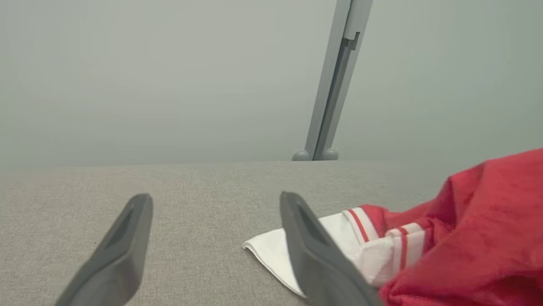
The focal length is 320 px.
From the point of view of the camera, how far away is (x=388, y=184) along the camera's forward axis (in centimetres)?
42.9

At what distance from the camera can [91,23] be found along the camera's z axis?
1.755 feet

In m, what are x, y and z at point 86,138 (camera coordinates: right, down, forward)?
(-0.383, -0.032, 0.618)

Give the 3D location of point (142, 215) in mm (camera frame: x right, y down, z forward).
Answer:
(-36, 18, 85)

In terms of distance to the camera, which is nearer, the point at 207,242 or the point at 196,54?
the point at 207,242

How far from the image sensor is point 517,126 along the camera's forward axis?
939mm

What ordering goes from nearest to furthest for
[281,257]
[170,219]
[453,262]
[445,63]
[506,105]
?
[453,262]
[281,257]
[170,219]
[445,63]
[506,105]

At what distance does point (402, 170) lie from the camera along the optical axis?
477 millimetres

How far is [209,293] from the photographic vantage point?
228 millimetres

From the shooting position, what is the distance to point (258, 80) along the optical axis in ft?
2.223

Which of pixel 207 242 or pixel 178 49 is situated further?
pixel 178 49

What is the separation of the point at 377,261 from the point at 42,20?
61.7 cm

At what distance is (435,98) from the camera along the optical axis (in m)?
0.825

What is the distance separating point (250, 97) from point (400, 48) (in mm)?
333

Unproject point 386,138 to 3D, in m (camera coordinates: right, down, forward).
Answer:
(0.279, -0.033, 0.849)

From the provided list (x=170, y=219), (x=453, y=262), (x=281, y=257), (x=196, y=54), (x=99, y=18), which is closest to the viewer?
(x=453, y=262)

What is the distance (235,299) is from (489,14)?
0.819 m

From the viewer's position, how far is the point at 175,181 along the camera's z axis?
1.218 ft

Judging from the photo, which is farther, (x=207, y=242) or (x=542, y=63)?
(x=542, y=63)

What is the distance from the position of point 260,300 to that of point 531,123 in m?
1.015

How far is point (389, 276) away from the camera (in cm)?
22.9

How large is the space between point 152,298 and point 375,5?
2.204ft

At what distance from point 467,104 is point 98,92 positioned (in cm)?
84.8
